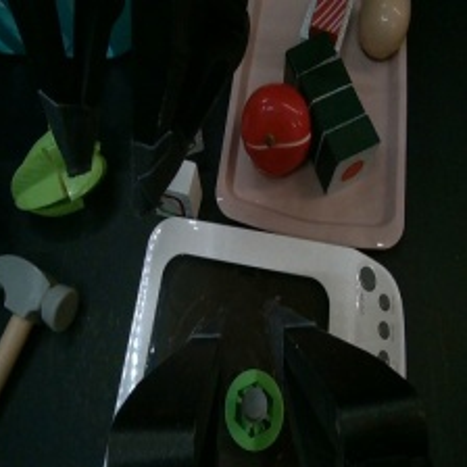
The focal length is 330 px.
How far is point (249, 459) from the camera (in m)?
0.194
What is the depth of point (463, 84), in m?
0.292
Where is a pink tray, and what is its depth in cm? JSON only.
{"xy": [390, 167], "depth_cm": 27.1}
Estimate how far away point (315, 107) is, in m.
0.248
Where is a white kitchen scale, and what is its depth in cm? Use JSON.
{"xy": [372, 313], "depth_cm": 21.8}
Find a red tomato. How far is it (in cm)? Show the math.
Location: (278, 126)
Edge pixels: (240, 130), (311, 130)
Span in the image = 311 - 240 = 71 px
True span ≈ 5.3 cm
Depth = focal length * true span / span in the image = 330 * 5.3 / 71 = 24.6 cm
